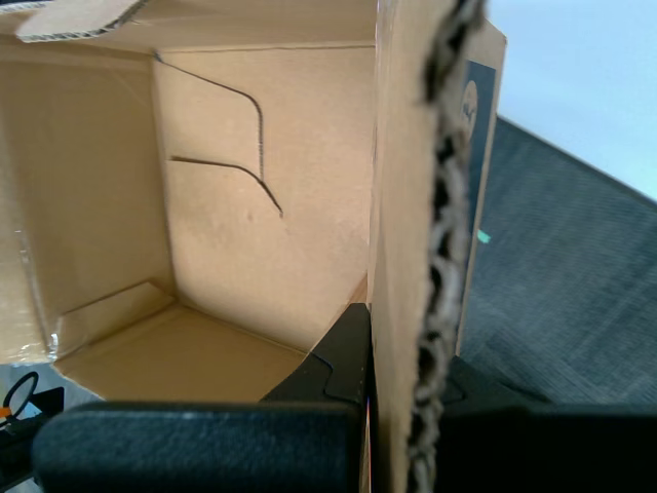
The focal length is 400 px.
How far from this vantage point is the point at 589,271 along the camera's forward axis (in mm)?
219

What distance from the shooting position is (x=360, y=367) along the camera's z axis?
6.9 cm

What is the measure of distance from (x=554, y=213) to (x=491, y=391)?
7.75 inches

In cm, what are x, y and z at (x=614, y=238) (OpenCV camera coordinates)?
(14.8, -0.6, 21.1)

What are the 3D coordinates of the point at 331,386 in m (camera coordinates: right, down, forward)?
(-0.001, 0.021, 0.062)

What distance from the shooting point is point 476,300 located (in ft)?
0.82

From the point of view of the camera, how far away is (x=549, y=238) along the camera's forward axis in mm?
225

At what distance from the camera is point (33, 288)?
0.25 m

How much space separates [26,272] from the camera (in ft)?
0.81

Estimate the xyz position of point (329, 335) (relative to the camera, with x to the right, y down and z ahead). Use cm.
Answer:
(-0.1, 1.8, 8.4)

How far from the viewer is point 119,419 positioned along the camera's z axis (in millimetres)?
35

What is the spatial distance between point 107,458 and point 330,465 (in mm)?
20

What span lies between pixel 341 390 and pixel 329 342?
19 millimetres

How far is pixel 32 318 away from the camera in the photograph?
255 mm

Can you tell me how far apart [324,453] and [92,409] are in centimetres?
2.1

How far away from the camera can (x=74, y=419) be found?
0.04 meters
